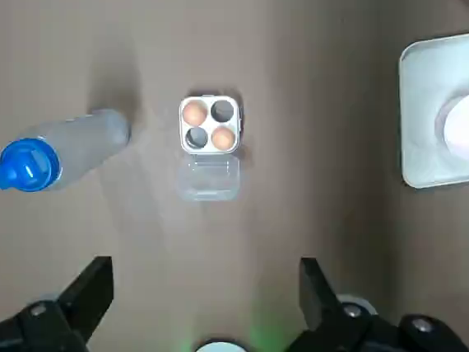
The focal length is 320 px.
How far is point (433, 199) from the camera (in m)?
0.619
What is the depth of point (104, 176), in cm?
62.1
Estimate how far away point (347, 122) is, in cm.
58.7
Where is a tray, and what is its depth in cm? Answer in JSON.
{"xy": [422, 113], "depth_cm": 58.0}
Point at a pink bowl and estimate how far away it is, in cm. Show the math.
Pixel: (464, 130)
Opposite edges: (465, 96), (465, 159)
Size in pixels = 159 - 96 = 63 px
True size ≈ 11.2 cm
Distance from the camera = focal length × true size / size in pixels = 320 × 11.2 / 63 = 56.9 cm
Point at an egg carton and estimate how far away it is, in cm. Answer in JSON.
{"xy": [210, 125], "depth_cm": 56.8}
